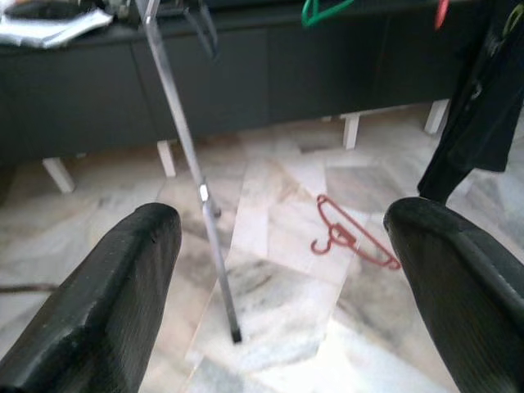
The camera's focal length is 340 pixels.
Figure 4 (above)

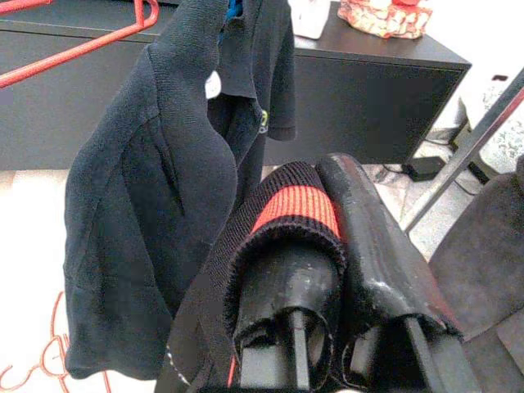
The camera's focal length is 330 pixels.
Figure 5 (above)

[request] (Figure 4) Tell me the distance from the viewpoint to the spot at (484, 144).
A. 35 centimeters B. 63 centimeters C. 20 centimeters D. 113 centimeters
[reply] B
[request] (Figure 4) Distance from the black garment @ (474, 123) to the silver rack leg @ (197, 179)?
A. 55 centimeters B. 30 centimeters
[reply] A
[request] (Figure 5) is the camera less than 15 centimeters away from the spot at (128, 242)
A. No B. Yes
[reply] A
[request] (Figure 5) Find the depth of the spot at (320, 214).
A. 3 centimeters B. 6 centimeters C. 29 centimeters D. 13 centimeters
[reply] B
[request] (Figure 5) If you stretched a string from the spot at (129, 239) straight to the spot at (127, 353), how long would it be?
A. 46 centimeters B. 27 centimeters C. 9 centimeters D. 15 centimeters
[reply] D
